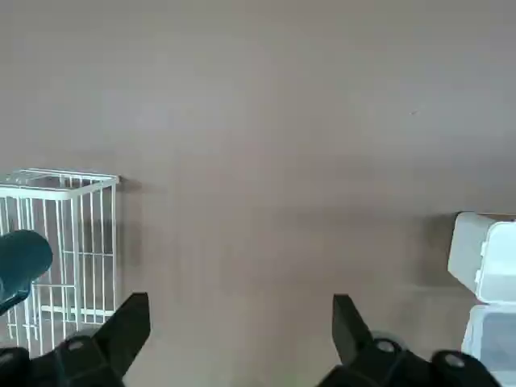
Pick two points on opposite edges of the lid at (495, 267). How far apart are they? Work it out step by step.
Actual size ≈ 13.5 cm
Edges: (495, 223), (495, 303)
Apparent size = 303 - 223 = 80 px
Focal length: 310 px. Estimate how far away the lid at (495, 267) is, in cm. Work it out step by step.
Distance from the camera = focal length × actual size / apparent size = 310 × 13.5 / 80 = 52.3 cm
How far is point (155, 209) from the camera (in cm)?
62.7
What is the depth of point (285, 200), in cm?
62.2
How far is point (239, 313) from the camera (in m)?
0.670
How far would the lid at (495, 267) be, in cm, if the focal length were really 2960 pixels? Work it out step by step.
Distance from the camera = focal length × actual size / apparent size = 2960 × 13.5 / 80 = 499.5 cm
